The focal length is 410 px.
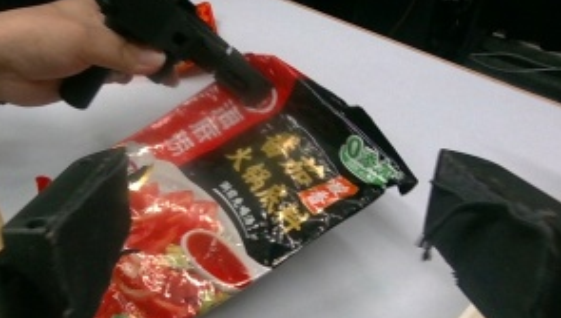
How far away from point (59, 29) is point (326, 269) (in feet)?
0.76

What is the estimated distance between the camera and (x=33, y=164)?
34.1 cm

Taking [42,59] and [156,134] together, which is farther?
[156,134]

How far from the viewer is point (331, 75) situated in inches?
19.38

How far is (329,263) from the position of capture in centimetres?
28.4

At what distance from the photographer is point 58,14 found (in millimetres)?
252

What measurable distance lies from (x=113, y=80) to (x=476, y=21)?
1692mm

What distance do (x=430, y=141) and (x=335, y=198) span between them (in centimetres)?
19.7

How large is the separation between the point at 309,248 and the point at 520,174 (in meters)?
0.20

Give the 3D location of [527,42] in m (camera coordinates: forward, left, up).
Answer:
(2.107, -1.179, 0.559)

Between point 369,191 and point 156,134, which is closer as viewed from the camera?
point 369,191

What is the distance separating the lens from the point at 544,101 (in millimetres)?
466

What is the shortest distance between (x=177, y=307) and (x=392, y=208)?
183mm

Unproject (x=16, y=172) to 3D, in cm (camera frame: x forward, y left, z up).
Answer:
(33.3, 22.7, -1.2)

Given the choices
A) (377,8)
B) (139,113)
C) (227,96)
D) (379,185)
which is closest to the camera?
(379,185)

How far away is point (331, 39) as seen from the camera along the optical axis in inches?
22.52

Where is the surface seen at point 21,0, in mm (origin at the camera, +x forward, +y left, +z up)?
(1089, 730, 448)

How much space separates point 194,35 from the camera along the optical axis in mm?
255

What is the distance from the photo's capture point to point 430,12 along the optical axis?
164.0cm

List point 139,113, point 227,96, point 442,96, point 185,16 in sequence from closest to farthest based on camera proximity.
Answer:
1. point 185,16
2. point 227,96
3. point 139,113
4. point 442,96

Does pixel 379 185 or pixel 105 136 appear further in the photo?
pixel 105 136

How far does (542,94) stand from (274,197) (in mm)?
1872

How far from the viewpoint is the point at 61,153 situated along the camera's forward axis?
0.36 m
